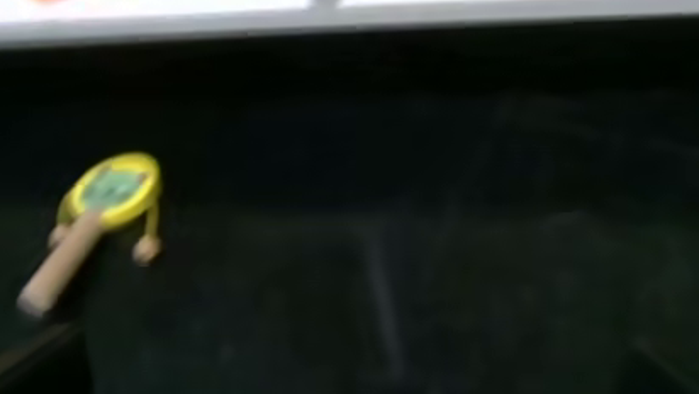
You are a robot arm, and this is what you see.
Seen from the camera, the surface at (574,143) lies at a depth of 30.8 centimetres.
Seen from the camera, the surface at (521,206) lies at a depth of 28.8 centimetres.
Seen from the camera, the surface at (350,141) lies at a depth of 33.5 centimetres.
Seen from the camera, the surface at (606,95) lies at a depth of 32.6 centimetres.
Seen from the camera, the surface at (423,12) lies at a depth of 26.7 centimetres.
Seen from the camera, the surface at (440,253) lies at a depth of 27.8 centimetres.
